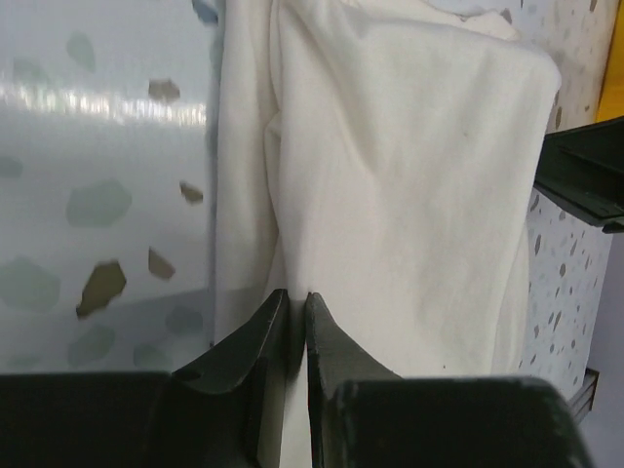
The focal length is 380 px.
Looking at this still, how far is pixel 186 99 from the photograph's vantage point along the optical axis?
13.1 centimetres

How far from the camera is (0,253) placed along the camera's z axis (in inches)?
4.18

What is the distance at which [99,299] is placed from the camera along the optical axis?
0.411 feet

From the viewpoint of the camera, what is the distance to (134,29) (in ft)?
0.384

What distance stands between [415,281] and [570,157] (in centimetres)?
14.7

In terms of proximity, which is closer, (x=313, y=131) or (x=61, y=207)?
(x=61, y=207)

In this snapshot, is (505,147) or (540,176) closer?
(505,147)

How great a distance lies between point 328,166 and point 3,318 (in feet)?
0.391

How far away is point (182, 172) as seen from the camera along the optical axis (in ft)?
0.443

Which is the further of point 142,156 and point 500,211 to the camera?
point 500,211

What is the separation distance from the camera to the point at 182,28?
126 millimetres

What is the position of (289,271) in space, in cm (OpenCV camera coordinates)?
(-1.1, 1.3, 14.9)

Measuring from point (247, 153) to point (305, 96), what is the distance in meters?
0.031

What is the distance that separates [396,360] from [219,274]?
0.104 m

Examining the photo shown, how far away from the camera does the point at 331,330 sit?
10.3 cm

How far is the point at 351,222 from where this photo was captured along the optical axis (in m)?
0.168

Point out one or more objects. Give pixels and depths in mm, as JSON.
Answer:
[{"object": "cloth", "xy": [389, 175], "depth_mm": 177}]

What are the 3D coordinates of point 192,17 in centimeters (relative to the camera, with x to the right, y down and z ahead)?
(-4.3, -7.5, 12.8)
